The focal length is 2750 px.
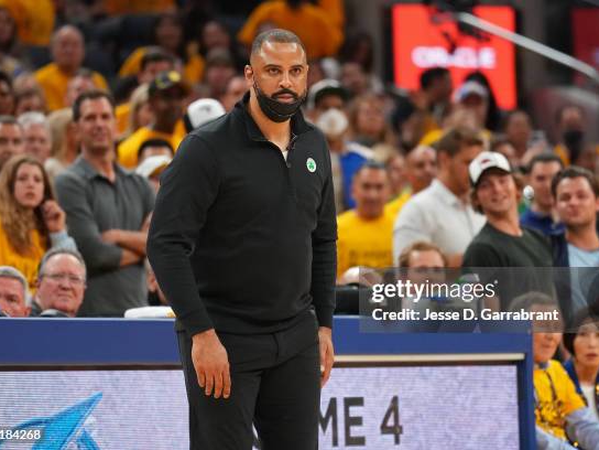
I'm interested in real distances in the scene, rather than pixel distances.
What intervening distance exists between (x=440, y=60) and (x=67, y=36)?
7434mm

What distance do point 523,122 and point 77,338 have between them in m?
14.6

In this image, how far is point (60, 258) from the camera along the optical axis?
13.6 m

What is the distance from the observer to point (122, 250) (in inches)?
604

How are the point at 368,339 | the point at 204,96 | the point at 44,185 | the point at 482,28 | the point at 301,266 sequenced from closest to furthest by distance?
the point at 301,266
the point at 368,339
the point at 44,185
the point at 204,96
the point at 482,28

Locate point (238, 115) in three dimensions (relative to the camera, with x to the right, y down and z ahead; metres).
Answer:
(-0.20, -0.35, 8.90)

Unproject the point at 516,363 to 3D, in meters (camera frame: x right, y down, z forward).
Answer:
(0.95, 0.60, 11.95)

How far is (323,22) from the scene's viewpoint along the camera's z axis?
2866 cm

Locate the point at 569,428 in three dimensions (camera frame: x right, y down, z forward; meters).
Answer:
(1.26, 0.95, 12.80)

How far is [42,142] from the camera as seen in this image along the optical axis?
1801cm

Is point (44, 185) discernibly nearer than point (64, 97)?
Yes

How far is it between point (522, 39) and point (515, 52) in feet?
5.08

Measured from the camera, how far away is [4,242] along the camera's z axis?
1466 cm

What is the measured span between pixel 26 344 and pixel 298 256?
7.00 feet

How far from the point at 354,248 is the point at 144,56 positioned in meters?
5.22

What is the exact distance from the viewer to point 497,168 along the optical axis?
15.1 m

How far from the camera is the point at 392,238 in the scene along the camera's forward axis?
17641 mm

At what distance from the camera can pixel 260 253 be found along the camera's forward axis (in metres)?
8.67

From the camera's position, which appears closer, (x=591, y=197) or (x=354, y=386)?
(x=354, y=386)

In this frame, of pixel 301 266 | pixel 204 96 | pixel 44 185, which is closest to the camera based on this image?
pixel 301 266

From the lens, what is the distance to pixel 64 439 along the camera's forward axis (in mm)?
10734

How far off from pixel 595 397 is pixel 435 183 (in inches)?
161

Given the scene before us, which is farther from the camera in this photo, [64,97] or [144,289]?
[64,97]
